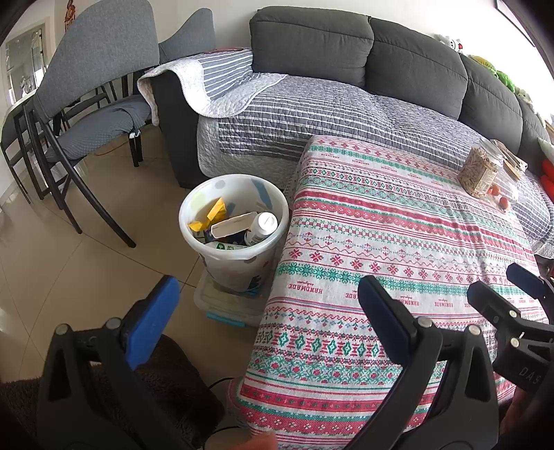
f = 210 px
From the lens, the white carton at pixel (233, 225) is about 371 mm away.
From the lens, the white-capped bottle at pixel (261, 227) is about 318 mm away.
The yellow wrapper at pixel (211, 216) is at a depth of 385 mm.
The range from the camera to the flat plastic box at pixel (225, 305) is 420 mm.
